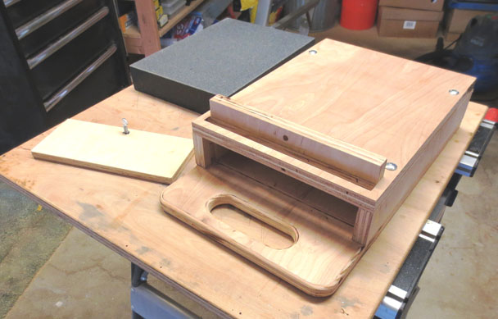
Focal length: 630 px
- closest to lens, the plywood jig at (319, 155) or the cardboard box at (408, 22): plywood jig
- the plywood side panel at (116, 150) z-depth (inches): 39
- the plywood side panel at (116, 150) length (inches): 10
- estimated width of the plywood jig at (319, 155) (inches): 11
- the oval hand hole cutout length estimate (inches): 5
